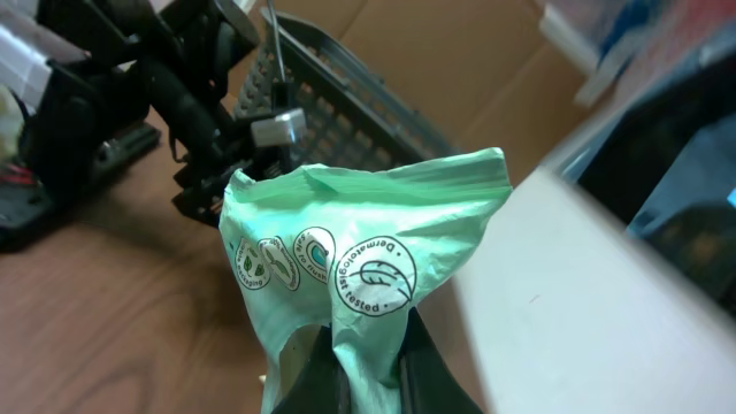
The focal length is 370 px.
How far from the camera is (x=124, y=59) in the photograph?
0.334m

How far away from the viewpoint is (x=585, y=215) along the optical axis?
2.648 feet

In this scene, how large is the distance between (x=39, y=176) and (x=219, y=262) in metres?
0.221

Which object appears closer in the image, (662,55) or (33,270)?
(33,270)

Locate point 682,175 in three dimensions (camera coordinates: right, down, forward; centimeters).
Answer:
(62.4, -5.9, 72.5)

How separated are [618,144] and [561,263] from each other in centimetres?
39.1

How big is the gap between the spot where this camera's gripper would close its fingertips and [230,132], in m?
0.320

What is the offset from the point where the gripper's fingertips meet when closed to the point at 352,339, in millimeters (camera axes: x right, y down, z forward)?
(-2, -8, -22)

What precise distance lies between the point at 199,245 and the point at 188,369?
18.4cm

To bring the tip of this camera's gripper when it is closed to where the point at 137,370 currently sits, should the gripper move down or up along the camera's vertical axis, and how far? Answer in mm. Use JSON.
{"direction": "down", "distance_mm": 124}

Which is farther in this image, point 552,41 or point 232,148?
point 552,41

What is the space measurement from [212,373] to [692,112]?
41.49 inches

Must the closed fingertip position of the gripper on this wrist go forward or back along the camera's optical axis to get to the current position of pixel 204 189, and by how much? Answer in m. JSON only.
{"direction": "forward", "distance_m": 0.235}

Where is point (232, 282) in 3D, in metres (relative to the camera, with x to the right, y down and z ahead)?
(-0.181, 0.106, 0.510)

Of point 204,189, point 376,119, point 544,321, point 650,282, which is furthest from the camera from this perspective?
point 544,321

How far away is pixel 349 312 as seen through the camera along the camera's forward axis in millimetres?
74

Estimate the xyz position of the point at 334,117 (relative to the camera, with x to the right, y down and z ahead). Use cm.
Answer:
(-4.5, -12.8, 54.5)

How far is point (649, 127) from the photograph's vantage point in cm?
88.5

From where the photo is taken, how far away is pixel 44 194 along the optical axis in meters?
0.401

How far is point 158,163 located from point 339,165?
0.958ft

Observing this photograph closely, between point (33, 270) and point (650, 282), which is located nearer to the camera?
point (33, 270)

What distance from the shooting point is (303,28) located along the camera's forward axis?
0.697 m

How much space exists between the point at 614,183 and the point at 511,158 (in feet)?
0.810

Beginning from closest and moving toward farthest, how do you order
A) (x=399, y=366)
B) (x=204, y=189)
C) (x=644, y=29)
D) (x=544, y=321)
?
1. (x=399, y=366)
2. (x=204, y=189)
3. (x=544, y=321)
4. (x=644, y=29)

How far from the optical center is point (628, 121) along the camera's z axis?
3.036ft

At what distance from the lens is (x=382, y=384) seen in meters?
0.066

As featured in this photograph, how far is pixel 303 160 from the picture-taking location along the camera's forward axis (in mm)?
582
